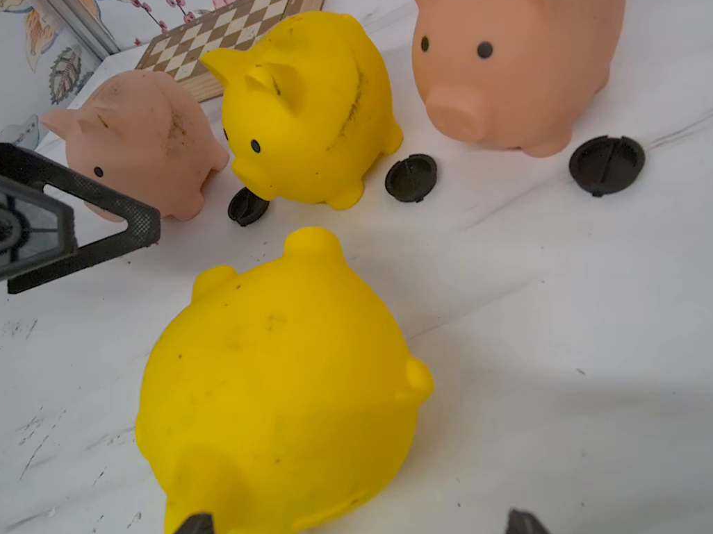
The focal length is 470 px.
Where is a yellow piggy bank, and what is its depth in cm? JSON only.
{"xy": [308, 106], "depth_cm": 26.1}
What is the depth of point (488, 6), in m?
0.22
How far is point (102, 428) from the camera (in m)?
0.32
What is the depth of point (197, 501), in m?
0.15
